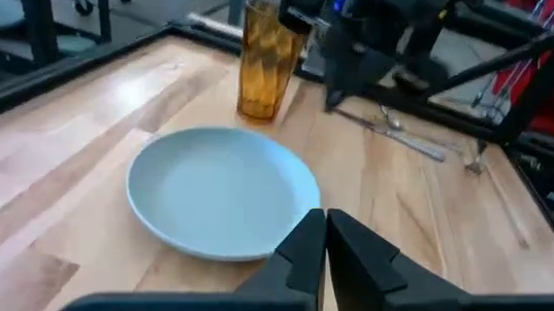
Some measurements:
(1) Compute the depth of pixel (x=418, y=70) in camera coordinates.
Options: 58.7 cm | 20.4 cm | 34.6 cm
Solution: 34.6 cm
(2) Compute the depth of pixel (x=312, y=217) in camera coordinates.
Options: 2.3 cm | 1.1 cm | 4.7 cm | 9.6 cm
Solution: 9.6 cm
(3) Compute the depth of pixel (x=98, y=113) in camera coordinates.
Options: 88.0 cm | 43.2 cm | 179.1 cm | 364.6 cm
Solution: 43.2 cm
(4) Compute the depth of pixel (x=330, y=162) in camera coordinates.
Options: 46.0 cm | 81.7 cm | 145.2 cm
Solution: 46.0 cm
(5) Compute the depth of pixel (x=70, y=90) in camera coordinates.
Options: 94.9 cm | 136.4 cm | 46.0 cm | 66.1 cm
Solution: 46.0 cm
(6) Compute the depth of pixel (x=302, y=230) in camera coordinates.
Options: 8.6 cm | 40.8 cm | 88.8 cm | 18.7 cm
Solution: 8.6 cm
